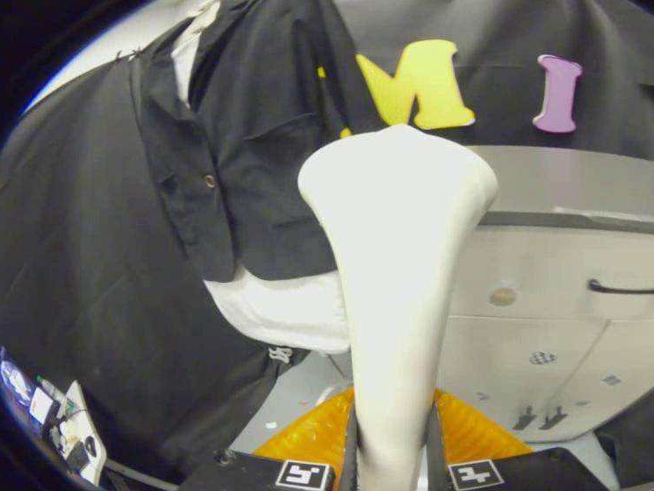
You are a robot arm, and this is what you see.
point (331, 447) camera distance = 7.5cm
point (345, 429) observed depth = 8.8cm
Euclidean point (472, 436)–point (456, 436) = 0.6cm
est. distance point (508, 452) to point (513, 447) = 0.4cm
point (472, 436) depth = 6.9cm
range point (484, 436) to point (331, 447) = 5.7cm
